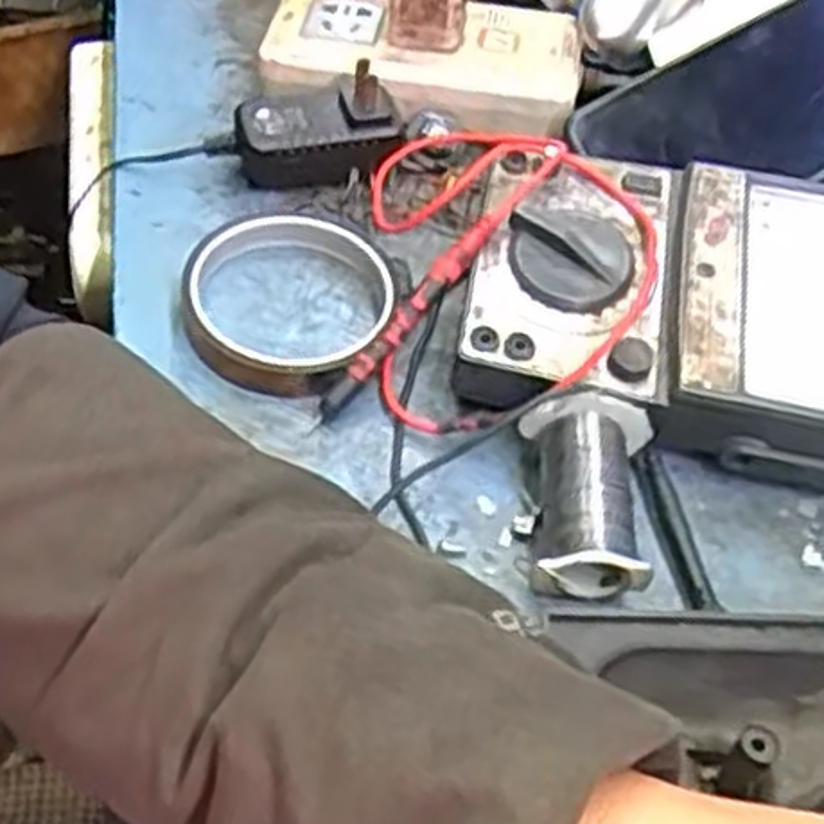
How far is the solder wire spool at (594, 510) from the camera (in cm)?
41.3
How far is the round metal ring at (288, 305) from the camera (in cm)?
48.5
